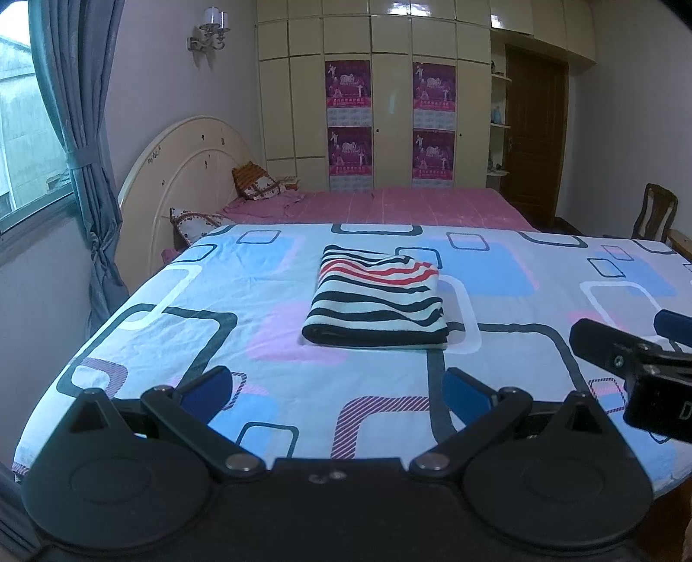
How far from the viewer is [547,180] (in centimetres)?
302.0

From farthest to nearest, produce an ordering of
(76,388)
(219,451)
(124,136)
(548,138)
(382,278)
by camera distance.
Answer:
(548,138), (124,136), (382,278), (76,388), (219,451)

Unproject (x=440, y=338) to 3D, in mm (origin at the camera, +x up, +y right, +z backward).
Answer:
(-68, 151, -457)

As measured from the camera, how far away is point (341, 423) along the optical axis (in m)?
0.35

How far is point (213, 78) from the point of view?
1.63m

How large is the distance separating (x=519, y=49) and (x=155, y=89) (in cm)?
341.8

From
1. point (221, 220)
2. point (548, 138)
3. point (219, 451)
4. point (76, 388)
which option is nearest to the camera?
point (219, 451)

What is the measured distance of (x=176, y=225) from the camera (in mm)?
1325

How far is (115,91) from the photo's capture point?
87.4 centimetres

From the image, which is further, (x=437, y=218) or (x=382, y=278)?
(x=437, y=218)

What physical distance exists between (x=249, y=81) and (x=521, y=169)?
2925 millimetres

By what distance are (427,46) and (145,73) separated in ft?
7.46

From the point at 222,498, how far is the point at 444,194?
2295 mm

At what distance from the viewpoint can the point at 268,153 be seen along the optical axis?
2711 millimetres

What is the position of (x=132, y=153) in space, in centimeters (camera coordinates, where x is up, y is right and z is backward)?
(60.1, -88.6, -107.7)

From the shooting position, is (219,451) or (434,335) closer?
(219,451)

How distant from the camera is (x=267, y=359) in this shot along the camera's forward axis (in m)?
0.45

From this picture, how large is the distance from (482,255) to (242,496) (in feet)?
2.58

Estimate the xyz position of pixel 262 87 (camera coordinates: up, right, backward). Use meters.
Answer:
(1.828, -0.678, -2.378)

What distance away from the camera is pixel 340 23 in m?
2.04

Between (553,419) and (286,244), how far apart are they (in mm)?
785

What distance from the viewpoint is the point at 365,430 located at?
343mm

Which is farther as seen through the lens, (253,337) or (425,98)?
(425,98)
